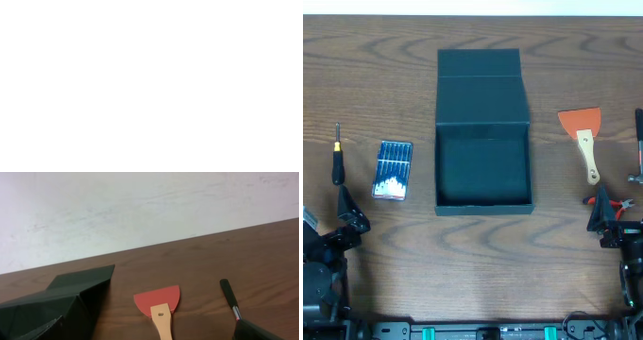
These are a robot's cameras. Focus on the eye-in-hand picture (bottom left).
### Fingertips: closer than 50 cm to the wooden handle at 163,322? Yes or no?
yes

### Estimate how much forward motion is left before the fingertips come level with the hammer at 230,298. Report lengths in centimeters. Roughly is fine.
20 cm

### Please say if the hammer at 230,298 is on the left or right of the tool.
right

